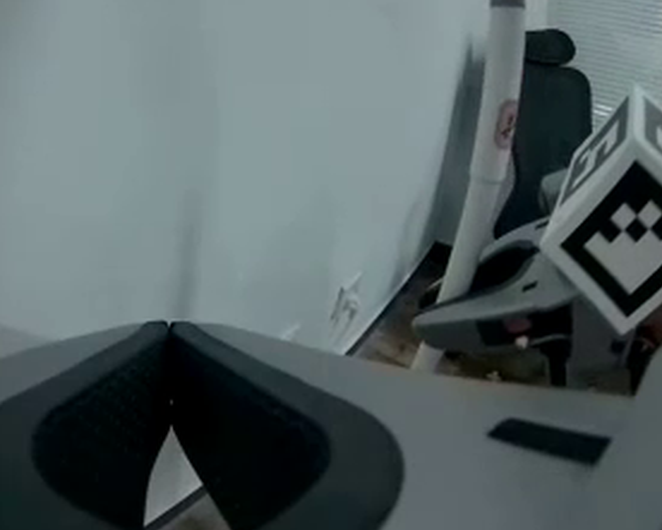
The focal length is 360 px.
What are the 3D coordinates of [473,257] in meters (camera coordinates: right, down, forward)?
(0.103, -0.002, 0.283)

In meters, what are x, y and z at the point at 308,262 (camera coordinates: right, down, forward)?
(-0.035, -0.003, 0.600)

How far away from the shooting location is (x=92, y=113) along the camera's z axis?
18.5 centimetres

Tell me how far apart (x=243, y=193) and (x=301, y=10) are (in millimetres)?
210

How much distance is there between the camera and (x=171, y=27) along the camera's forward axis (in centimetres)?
20.7

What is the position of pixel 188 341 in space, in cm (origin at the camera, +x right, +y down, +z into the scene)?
(-3.9, 2.4, 10.2)

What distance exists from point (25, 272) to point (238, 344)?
198 mm

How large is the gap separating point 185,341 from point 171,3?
0.239 metres

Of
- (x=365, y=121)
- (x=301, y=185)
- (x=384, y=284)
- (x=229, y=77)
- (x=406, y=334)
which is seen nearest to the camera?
(x=229, y=77)

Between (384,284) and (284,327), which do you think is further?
(384,284)

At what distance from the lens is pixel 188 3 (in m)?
0.210

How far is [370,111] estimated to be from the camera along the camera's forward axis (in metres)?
0.591

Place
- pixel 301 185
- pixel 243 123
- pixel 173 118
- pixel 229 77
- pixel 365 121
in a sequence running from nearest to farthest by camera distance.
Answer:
pixel 173 118 < pixel 229 77 < pixel 243 123 < pixel 301 185 < pixel 365 121

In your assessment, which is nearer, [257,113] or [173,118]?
[173,118]

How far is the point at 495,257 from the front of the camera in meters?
0.291

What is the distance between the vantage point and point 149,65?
0.679ft

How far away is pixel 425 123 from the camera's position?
0.940 meters

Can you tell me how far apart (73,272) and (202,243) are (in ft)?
0.459

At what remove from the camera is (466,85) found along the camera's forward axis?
4.347 ft

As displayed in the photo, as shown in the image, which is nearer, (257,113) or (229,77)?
(229,77)

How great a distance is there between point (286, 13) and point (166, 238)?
25.9cm

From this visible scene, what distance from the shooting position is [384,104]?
2.089 ft

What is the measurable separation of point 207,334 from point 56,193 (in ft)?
0.573
